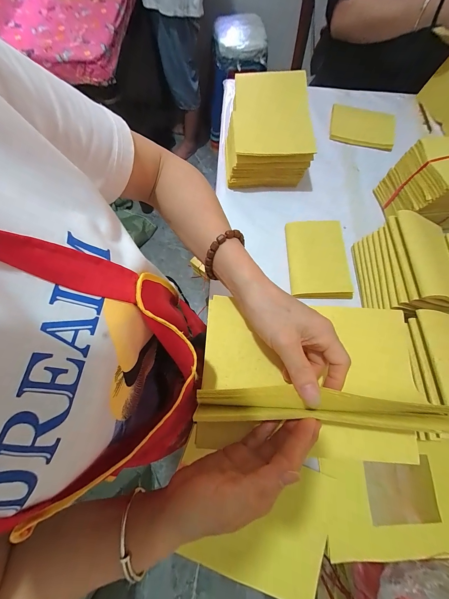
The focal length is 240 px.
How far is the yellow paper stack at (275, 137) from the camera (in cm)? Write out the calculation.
Opposite edges: (270, 71), (270, 187)
Actual size ≈ 25.5 cm
Apparent size = 187 - 71 = 116 px
Distance = focal length × actual size / apparent size = 240 × 25.5 / 116 = 52.8 cm
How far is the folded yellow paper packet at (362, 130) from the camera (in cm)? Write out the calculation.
Opposite edges: (330, 122), (394, 134)
Actual size ≈ 16.7 cm
Apparent size = √((394 - 330)² + (134 - 122)²) = 65 px
Distance = focal length × actual size / apparent size = 240 × 16.7 / 65 = 61.7 cm
